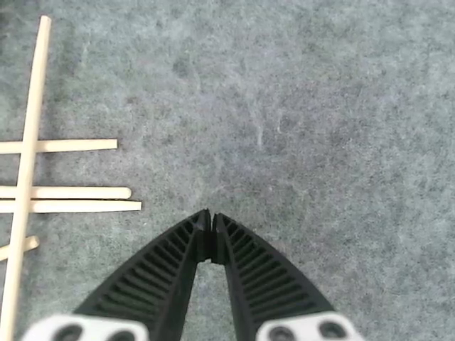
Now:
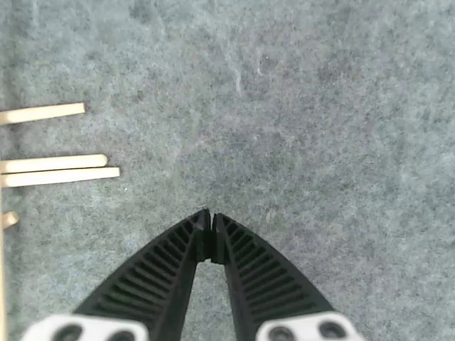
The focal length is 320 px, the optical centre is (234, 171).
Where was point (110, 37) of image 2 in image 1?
[150, 85]
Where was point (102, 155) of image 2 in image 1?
[127, 189]
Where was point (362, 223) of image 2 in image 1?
[362, 278]
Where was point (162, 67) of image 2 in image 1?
[193, 116]
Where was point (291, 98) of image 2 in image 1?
[305, 156]
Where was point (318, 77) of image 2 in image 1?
[330, 140]
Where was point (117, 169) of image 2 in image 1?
[139, 203]
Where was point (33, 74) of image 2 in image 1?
[75, 110]
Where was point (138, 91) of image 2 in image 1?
[169, 136]
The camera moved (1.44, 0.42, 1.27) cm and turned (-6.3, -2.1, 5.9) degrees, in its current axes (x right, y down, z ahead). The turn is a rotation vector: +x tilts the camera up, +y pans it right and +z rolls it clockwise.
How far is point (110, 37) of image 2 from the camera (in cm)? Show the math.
Same point in image 1: (150, 85)
Lens distortion: small
Without the rotation = (150, 85) rotated by (6.3, 2.1, -5.9) degrees = (149, 56)
Disparity in x = 149 - 110 = 39 px
Pixels from centre = 149 - 234 = -85 px
Depth = (focal length * move right - pixels from centre * move ahead) / disparity = (320 * 1.44 - (-85) * 1.27) / 39 = (460.8 - (-107.95)) / 39 = 568.75 / 39 = 14.6 cm
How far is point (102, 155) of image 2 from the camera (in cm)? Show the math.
Same point in image 1: (127, 189)
Lens distortion: small
Without the rotation = (127, 189) rotated by (6.3, 2.1, -5.9) degrees = (141, 164)
Disparity in x = 141 - 102 = 39 px
Pixels from centre = 141 - 234 = -93 px
Depth = (focal length * move right - pixels from centre * move ahead) / disparity = (320 * 1.44 - (-93) * 1.27) / 39 = (460.8 - (-118.11)) / 39 = 578.91 / 39 = 14.8 cm
